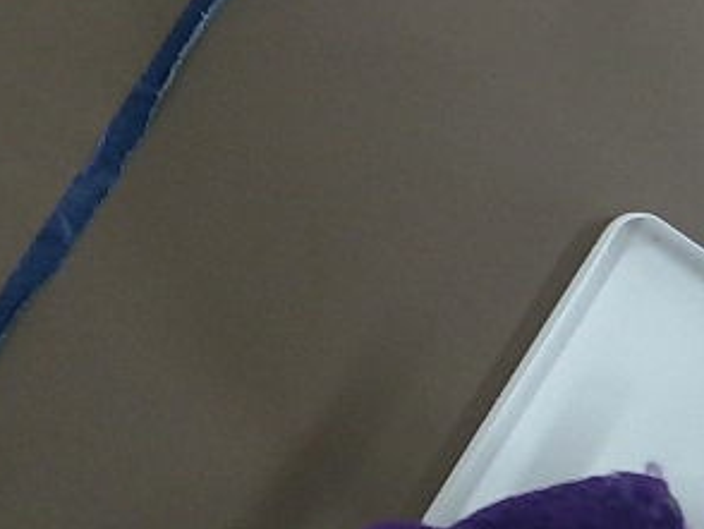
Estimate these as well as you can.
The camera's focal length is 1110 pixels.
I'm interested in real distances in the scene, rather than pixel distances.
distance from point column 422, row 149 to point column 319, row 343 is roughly 6.5 centimeters
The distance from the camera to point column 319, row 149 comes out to 32.5 centimeters.
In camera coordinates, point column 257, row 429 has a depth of 33.3 centimeters.
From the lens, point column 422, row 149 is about 32.7 centimeters away.
